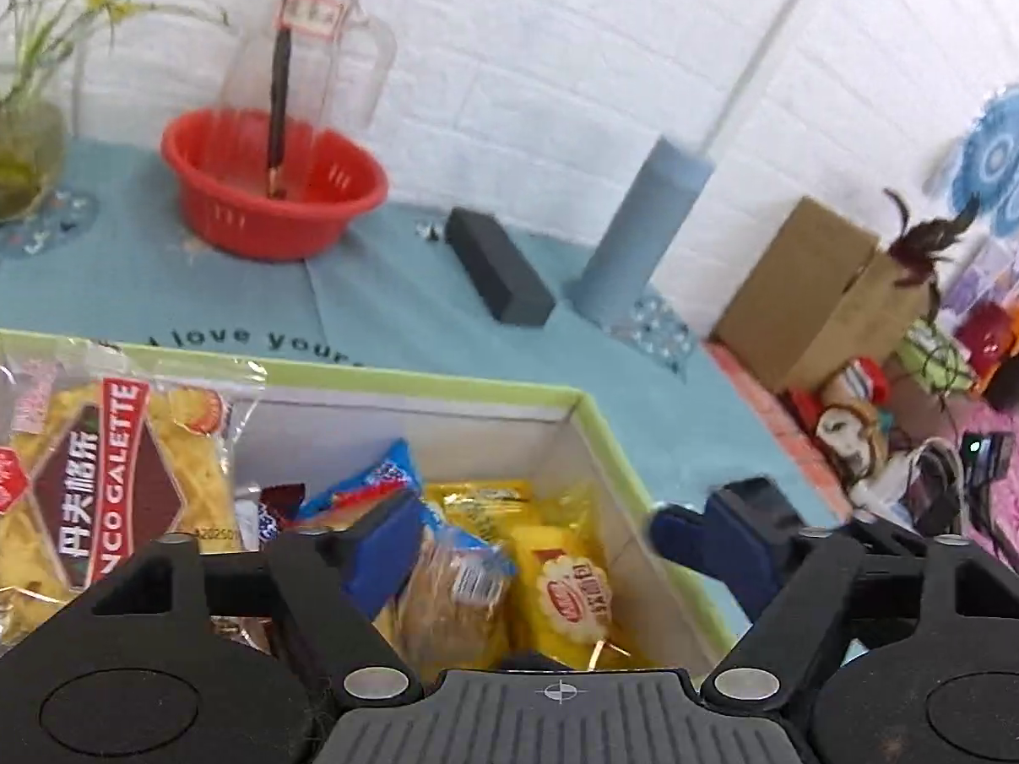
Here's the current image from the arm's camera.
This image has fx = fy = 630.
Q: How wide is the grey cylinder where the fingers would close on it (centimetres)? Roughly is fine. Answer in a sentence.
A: In reality, the grey cylinder is 6 centimeters wide.
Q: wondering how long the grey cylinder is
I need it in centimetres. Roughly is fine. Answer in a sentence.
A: Along its longest axis, the grey cylinder measures 18 centimeters.
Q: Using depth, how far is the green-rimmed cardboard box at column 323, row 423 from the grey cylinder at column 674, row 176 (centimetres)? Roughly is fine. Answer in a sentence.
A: Going straight from the green-rimmed cardboard box at column 323, row 423 to the grey cylinder at column 674, row 176 covers 39 centimeters.
